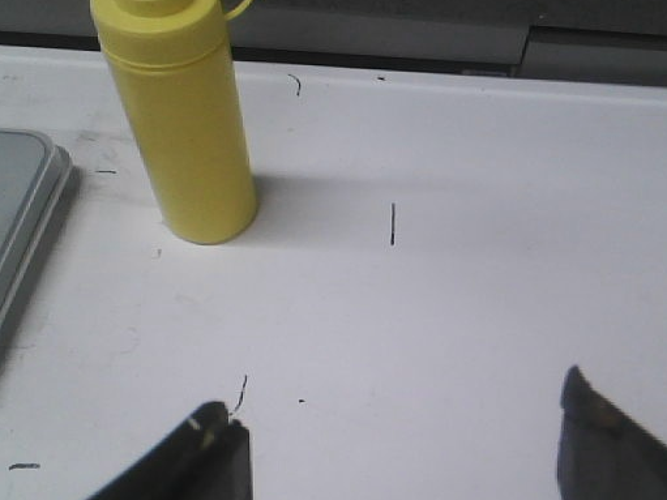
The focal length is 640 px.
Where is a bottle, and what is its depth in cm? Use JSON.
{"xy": [161, 22], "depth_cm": 30.1}
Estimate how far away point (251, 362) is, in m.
0.38
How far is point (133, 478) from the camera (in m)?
0.09
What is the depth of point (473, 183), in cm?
47.7
